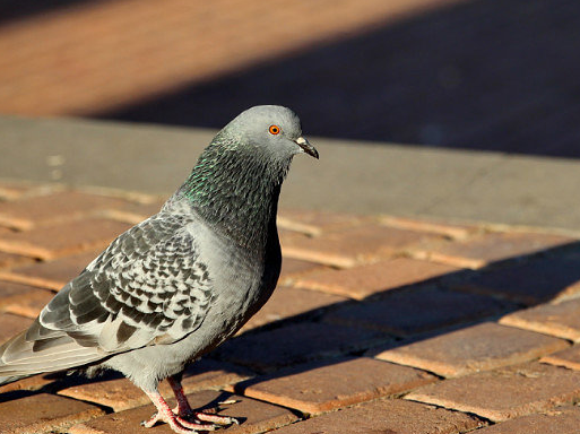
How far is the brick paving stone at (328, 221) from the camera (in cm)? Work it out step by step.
Opposite edges: (279, 219), (366, 222)
Real span ≈ 28.0 cm
Span in pixels = √((366 − 279)² + (222 − 219)²) = 87 px
Focal length ≈ 1410 px
Depth = focal length × real span ÷ span in pixels = 1410 × 28.0 ÷ 87 = 453.8 cm
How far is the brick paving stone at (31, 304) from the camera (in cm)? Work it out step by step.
Opposite edges: (4, 312), (54, 294)
Real span ≈ 14.5 cm
Span in pixels = √((54 − 4)² + (312 − 294)²) = 53 px
Depth = focal length × real span ÷ span in pixels = 1410 × 14.5 ÷ 53 = 385.8 cm
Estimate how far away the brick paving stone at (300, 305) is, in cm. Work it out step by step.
Opposite edges: (241, 330), (347, 300)
Real span ≈ 30.5 cm
Span in pixels = √((347 − 241)² + (330 − 300)²) = 110 px
Depth = focal length × real span ÷ span in pixels = 1410 × 30.5 ÷ 110 = 391.0 cm
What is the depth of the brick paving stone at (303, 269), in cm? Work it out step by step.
Opposite edges: (282, 264), (330, 268)
Real span ≈ 13.9 cm
Span in pixels = √((330 − 282)² + (268 − 264)²) = 48 px
Depth = focal length × real span ÷ span in pixels = 1410 × 13.9 ÷ 48 = 408.3 cm
